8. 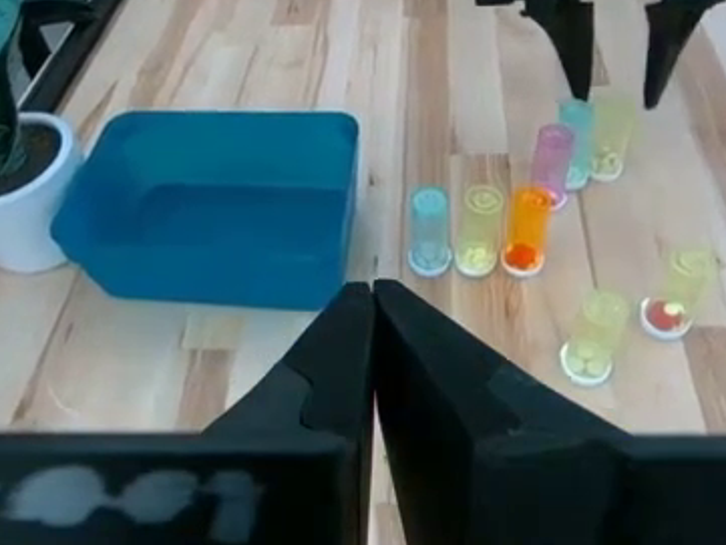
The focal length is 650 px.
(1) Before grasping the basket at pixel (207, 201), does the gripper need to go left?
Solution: yep
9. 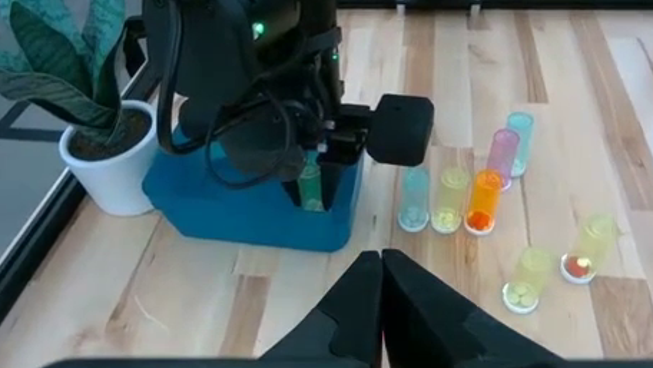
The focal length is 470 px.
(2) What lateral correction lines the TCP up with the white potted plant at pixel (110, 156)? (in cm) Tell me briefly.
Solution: Close to 22.6 cm to the left.
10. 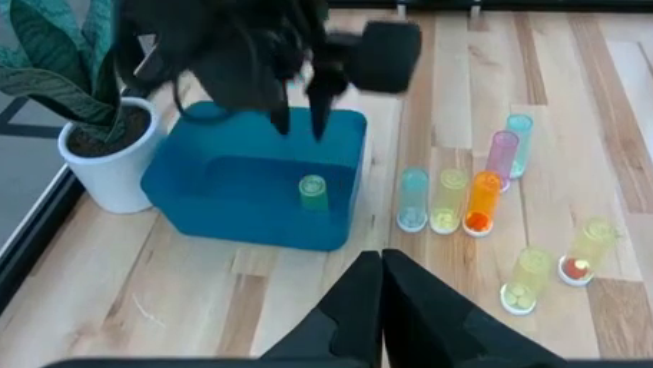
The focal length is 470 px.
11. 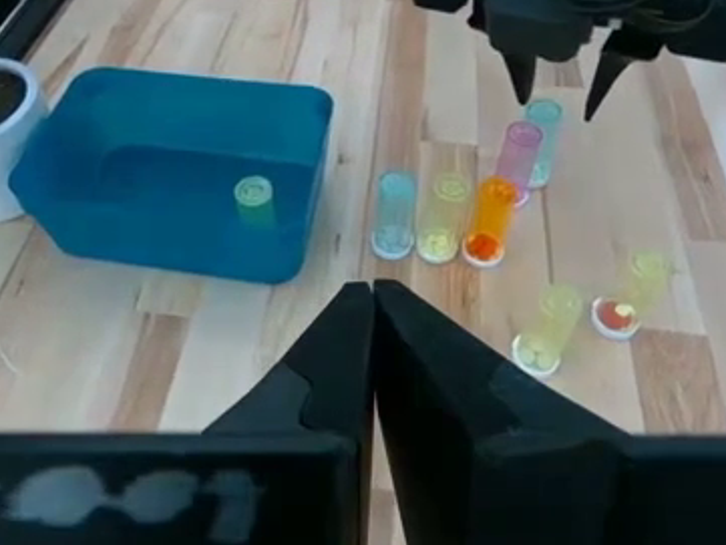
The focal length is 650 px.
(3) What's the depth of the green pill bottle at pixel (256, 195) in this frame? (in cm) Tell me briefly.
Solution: About 38.2 cm.
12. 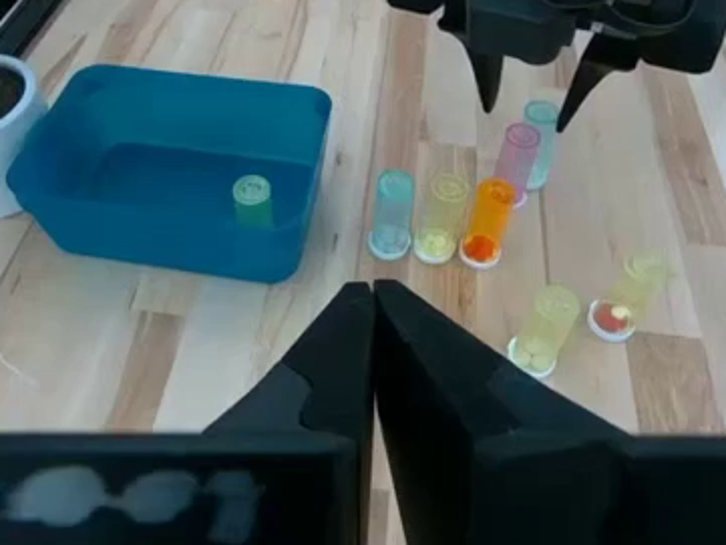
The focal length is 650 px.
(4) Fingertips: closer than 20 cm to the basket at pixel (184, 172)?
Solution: nope
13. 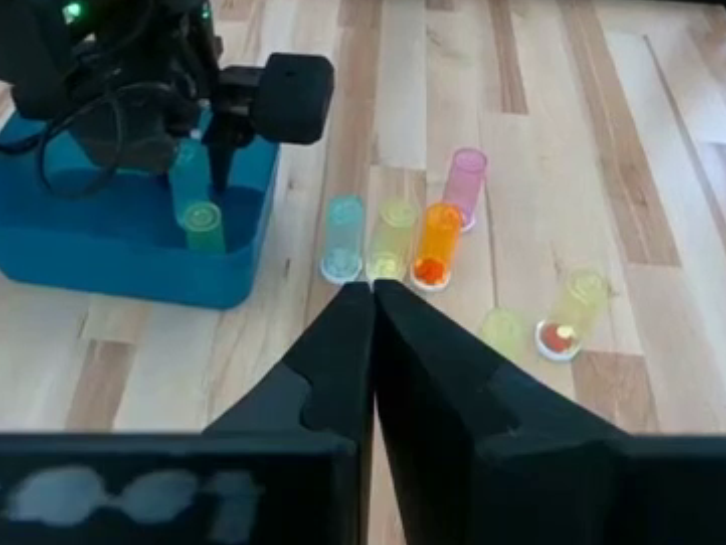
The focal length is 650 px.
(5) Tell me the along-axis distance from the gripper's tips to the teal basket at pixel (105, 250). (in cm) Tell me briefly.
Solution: Approximately 24.6 cm.
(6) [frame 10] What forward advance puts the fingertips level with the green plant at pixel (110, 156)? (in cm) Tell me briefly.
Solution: 30.2 cm forward.
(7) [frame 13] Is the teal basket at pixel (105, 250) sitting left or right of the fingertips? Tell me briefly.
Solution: left
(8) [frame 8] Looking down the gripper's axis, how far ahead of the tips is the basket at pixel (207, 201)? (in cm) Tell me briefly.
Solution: 36.3 cm from the fingertips.
